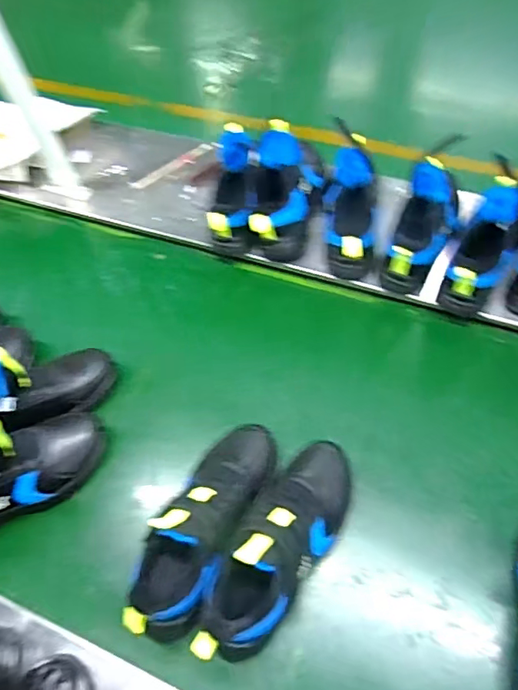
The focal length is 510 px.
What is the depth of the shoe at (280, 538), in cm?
58.0
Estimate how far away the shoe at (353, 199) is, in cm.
79.0
